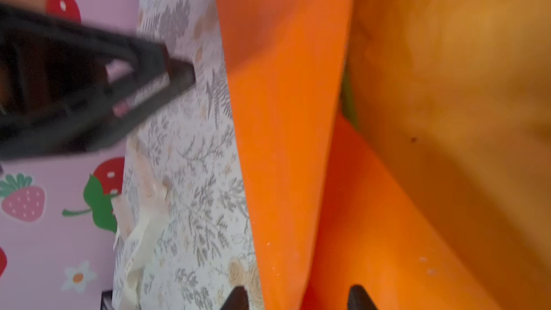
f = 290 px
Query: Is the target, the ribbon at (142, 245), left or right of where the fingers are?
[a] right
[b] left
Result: b
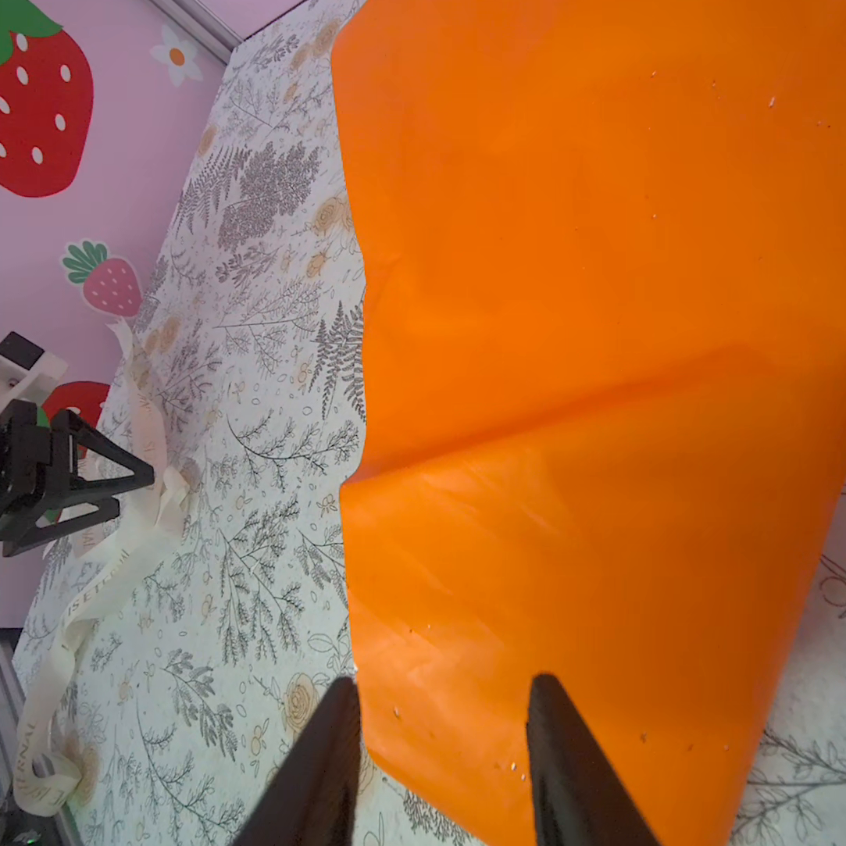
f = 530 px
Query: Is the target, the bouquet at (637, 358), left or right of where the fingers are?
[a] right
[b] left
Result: a
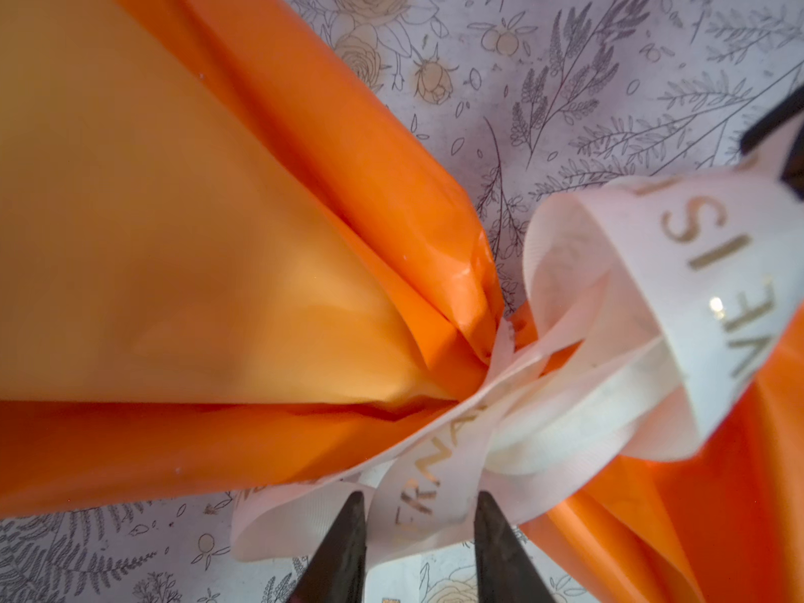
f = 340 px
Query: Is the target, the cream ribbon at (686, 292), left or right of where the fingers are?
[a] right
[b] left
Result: a
